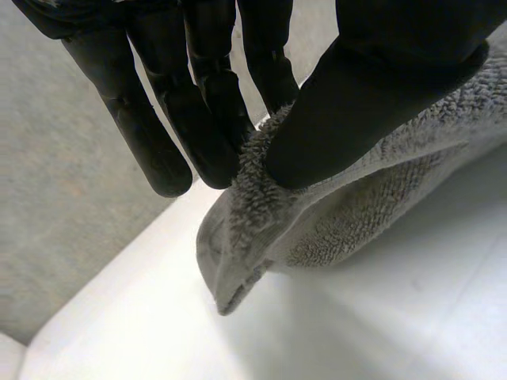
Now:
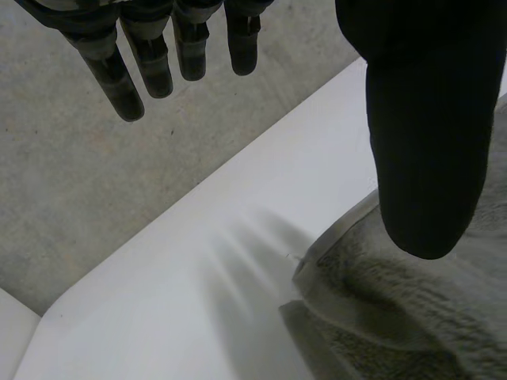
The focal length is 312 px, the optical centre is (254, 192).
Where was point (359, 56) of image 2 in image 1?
hidden
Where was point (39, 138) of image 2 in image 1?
[14, 186]
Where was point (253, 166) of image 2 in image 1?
[208, 194]
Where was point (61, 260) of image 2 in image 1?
[42, 293]
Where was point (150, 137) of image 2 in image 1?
[116, 175]
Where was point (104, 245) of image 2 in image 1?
[82, 275]
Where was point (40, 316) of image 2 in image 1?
[26, 346]
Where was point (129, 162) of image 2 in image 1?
[98, 199]
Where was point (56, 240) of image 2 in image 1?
[36, 275]
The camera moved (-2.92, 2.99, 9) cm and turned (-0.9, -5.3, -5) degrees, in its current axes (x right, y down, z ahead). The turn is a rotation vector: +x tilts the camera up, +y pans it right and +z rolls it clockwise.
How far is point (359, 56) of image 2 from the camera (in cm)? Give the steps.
In image 1: hidden, so can't triangulate
Depth ≈ 62.9 cm
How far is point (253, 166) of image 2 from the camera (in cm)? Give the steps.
In image 1: (208, 194)
Lens distortion: small
Without the rotation = (208, 194) rotated by (0.9, 5.3, 5) degrees = (237, 186)
Disparity in y = 186 − 166 = 20 px
Pixels from centre = 186 − 192 = -6 px
Depth = (focal length × move down − pixels from centre × move ahead) ÷ disparity = (312 × 2.99 − (-6) × 9) ÷ 20 = (932.88 − (-54)) ÷ 20 = 986.88 ÷ 20 = 49.3 cm
